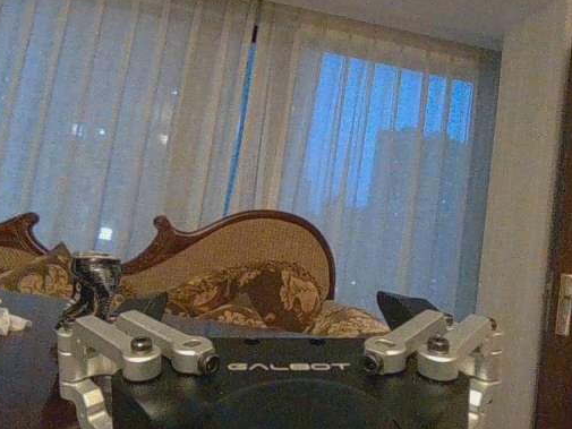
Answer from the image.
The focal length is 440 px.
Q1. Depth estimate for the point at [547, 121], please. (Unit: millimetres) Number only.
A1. 2048

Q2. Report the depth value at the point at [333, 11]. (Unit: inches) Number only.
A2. 100.3

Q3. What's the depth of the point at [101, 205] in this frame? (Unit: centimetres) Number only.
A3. 253.6

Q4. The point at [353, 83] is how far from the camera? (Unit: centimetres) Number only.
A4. 285.2

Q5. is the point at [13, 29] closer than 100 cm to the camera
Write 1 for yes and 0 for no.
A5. 0

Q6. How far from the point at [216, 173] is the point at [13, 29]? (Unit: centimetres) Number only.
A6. 146.1

